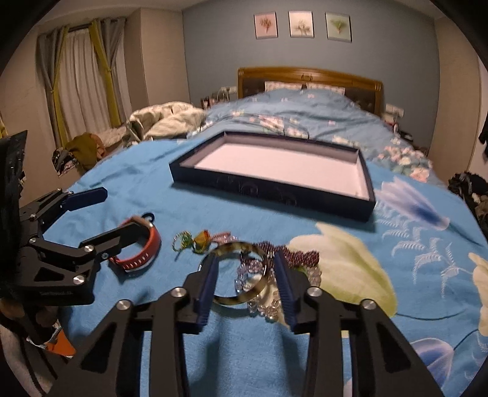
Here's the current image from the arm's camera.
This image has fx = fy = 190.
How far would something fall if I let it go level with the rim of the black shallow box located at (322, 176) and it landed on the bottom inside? approx. 2.8 cm
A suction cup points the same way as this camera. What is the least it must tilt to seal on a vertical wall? approx. 36 deg
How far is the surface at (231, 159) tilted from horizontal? approx. 1 deg
